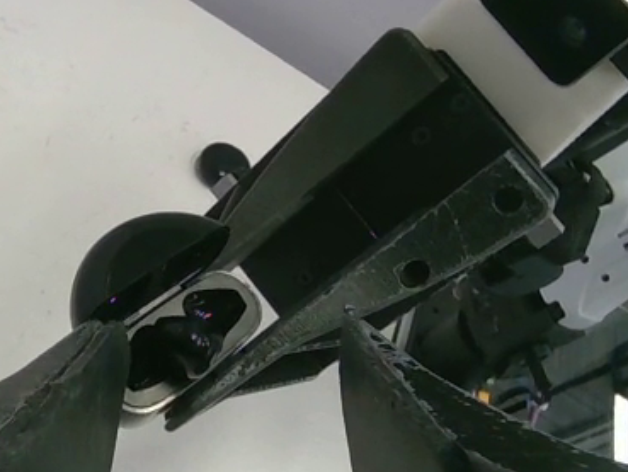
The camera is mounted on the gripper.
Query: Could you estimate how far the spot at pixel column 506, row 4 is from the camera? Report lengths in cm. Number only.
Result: 20
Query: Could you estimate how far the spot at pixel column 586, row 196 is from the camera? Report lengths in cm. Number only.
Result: 32
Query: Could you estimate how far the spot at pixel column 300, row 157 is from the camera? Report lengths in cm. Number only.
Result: 20
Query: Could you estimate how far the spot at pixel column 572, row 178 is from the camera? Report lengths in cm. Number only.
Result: 31
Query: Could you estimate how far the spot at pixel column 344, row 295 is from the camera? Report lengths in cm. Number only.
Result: 19
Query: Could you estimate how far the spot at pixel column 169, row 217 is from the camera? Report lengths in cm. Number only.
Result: 15
